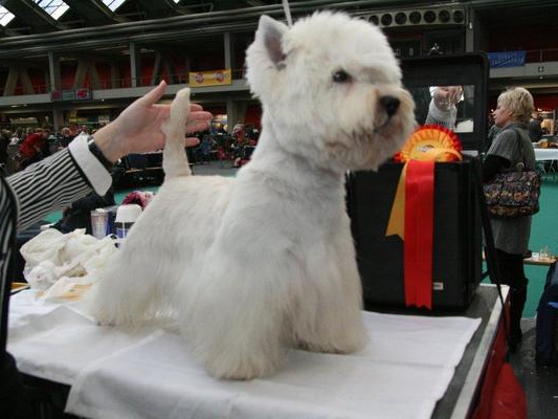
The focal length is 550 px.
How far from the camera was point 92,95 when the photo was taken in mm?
23322

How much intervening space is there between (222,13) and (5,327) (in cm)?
1943

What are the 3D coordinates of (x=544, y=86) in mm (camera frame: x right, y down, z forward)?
(9125, -4221, 18535)

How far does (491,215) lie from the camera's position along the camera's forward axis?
3017mm

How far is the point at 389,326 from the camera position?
1330 millimetres

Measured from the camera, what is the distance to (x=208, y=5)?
20334mm

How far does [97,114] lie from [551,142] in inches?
805

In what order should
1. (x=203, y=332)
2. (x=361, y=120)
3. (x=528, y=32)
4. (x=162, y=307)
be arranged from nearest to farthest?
1. (x=361, y=120)
2. (x=203, y=332)
3. (x=162, y=307)
4. (x=528, y=32)

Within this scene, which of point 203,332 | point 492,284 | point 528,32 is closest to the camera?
point 203,332

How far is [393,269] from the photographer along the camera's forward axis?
4.79ft

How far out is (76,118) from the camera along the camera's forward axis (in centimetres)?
2588

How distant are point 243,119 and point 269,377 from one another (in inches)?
880

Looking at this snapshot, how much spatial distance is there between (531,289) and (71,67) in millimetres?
28416

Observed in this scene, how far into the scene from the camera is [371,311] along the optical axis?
4.86 feet

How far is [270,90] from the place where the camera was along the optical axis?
0.95 meters

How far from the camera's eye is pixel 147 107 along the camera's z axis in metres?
1.31

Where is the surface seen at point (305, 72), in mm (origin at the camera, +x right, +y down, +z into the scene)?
(44, -228, 913)

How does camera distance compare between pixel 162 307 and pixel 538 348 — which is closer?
pixel 162 307

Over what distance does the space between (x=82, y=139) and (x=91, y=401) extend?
0.56 meters

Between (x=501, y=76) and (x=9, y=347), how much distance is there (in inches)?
726

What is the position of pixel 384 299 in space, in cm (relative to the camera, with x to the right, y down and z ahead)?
(29, 25, 149)

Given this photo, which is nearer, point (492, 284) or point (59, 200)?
point (59, 200)

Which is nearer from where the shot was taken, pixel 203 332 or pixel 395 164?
pixel 203 332
